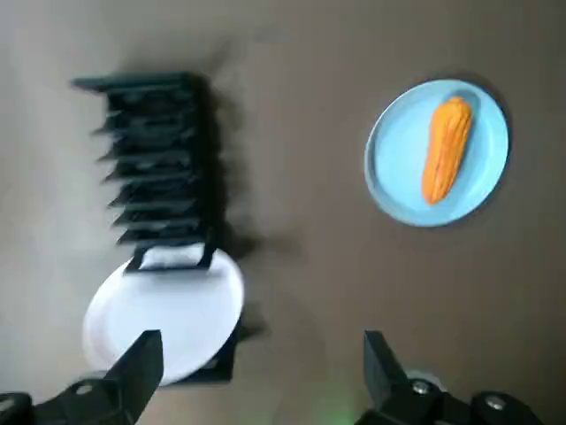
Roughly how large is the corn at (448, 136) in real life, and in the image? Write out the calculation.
True size ≈ 13.4 cm
Edge pixels: (435, 204), (456, 96)
Size in the image = √((456 - 435)² + (204 - 96)²) = 110 px
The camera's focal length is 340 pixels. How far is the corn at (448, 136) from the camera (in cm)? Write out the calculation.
Depth = focal length × true size / size in the image = 340 × 13.4 / 110 = 41.4 cm
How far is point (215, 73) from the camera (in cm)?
41.5
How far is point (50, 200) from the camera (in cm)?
45.9
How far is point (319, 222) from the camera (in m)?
0.481
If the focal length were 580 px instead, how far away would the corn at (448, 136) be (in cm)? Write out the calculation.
Depth = focal length × true size / size in the image = 580 × 13.4 / 110 = 70.7 cm
